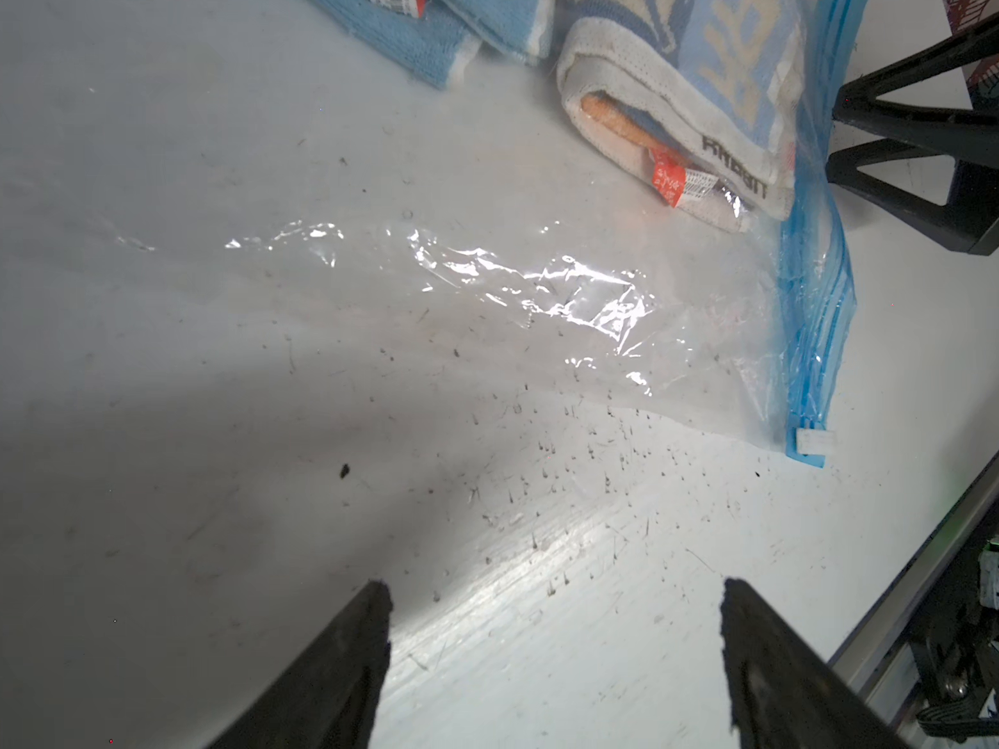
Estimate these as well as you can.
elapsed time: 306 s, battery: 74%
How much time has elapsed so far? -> 306 seconds
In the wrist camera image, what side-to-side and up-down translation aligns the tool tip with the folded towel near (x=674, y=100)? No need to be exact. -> 48 millimetres right and 96 millimetres up
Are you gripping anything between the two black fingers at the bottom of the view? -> No, there is nothing held between those two fingers.
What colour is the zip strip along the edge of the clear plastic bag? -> The zip strip is blue.
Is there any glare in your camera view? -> Yes, bright reflections show on the clear plastic, and there is a softer shine on the surface below it.
